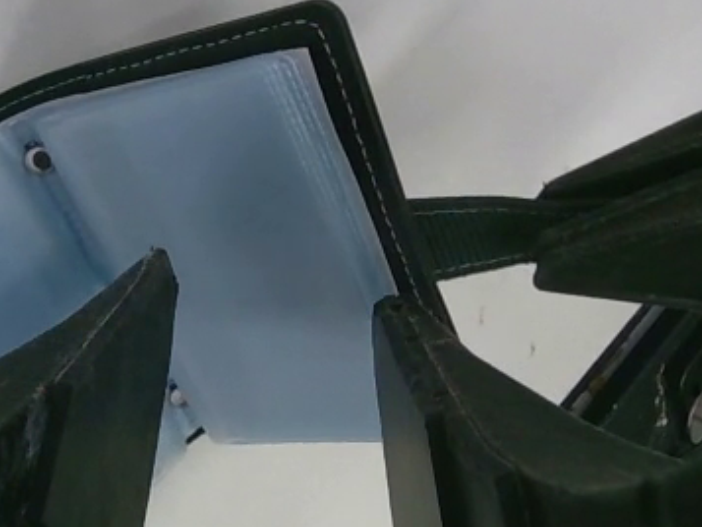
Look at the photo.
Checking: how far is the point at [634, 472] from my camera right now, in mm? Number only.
67
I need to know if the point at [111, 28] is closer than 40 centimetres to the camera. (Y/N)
Y
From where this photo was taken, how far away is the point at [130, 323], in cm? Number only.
12.0
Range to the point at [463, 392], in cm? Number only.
9.5
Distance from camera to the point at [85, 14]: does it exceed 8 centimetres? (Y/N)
Y
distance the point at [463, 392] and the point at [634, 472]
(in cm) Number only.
3.0
